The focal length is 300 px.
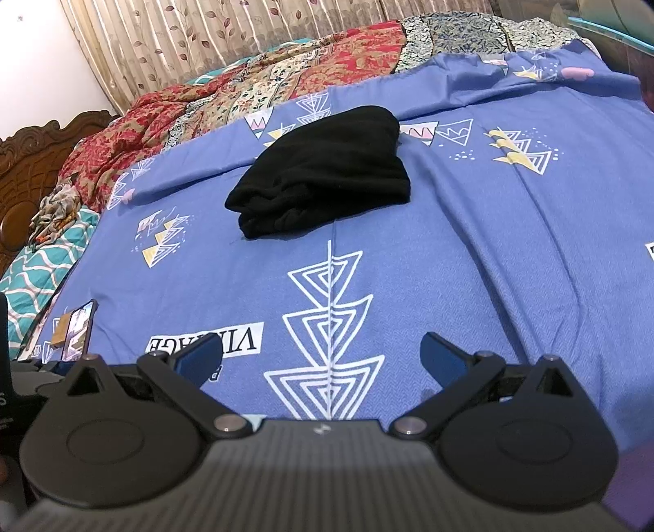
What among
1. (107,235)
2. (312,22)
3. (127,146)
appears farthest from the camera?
(312,22)

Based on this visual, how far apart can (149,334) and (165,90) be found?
48.07 inches

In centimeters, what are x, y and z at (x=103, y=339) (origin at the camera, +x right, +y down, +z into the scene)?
(-31.9, 11.4, 35.5)

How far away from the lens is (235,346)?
27.6cm

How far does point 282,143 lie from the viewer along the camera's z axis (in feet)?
1.44

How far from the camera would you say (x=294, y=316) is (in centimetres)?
27.7

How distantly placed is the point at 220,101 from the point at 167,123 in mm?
245

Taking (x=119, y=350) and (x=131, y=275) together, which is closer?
(x=119, y=350)

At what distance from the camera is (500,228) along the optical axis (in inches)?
9.87

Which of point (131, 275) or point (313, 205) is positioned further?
point (131, 275)

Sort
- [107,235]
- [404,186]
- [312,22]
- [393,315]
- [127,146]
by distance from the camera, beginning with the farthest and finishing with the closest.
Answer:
[312,22], [127,146], [107,235], [404,186], [393,315]

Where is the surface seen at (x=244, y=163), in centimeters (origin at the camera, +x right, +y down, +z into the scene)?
(-15.8, -20.3, 60.1)

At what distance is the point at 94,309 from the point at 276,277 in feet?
1.19

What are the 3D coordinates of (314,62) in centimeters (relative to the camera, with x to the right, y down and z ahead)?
(-1.5, -52.7, 68.9)

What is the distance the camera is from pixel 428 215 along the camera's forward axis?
0.30m

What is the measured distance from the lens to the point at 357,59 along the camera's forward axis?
0.60 m

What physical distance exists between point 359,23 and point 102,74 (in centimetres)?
134.8

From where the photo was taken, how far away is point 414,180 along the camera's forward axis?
34.3cm

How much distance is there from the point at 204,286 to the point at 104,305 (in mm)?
229

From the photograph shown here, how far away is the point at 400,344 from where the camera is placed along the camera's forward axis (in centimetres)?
21.8

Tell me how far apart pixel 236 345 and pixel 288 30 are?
1362 mm

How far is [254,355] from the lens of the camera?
262mm

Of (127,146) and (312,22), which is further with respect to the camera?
(312,22)
